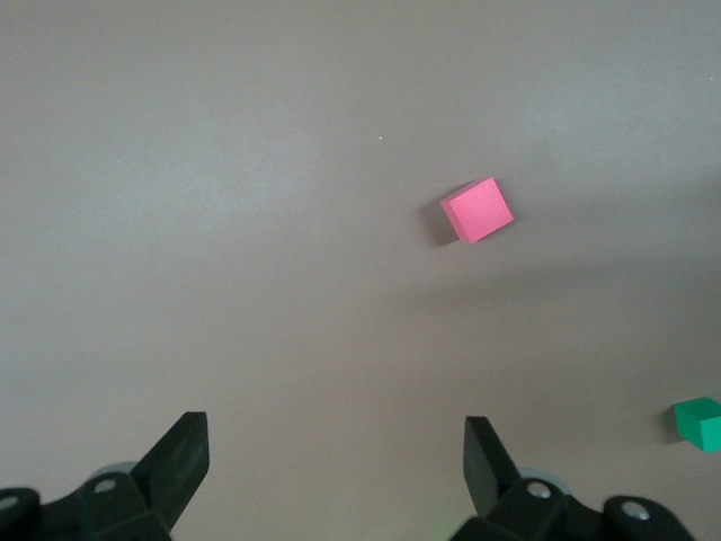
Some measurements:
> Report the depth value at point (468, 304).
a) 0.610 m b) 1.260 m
a
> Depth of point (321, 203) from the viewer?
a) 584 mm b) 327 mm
a
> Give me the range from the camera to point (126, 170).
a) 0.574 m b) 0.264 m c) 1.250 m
a
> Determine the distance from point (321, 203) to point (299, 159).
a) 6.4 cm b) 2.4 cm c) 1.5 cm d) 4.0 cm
a
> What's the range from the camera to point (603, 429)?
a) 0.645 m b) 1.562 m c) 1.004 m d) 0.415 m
a
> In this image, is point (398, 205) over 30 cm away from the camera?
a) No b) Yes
b
